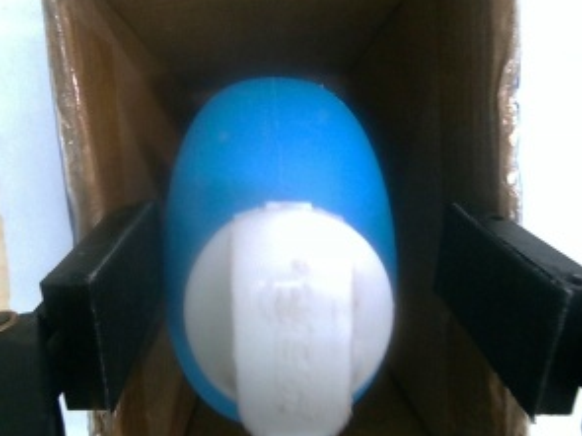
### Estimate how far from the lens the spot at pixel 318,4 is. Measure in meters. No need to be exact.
About 0.13 meters.

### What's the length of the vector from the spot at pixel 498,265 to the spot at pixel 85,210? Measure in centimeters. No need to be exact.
8 centimeters

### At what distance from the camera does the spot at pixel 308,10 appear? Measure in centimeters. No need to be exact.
It's roughly 13 centimeters from the lens.

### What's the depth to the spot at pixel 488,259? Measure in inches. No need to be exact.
Roughly 3 inches from the viewpoint.

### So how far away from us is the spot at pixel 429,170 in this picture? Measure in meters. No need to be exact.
About 0.13 meters from the camera.

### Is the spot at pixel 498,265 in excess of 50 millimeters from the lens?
Yes

